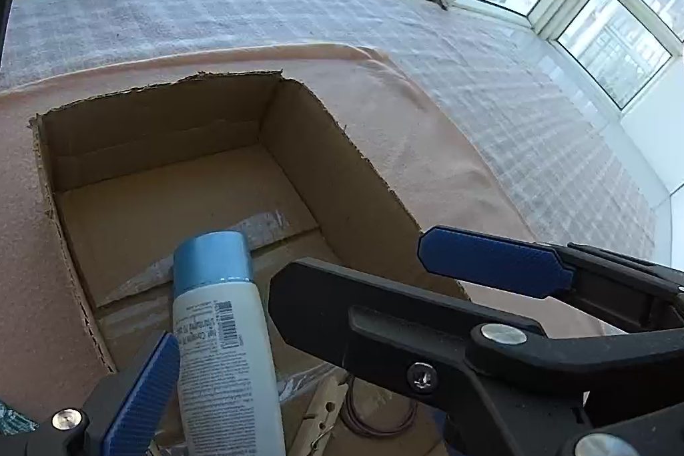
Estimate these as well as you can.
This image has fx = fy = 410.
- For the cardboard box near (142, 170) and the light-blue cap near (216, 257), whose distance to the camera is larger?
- Looks like the cardboard box.
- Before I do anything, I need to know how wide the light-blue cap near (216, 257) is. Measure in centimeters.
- 4 cm
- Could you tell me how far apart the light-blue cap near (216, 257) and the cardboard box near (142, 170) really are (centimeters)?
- Estimated: 9 cm.
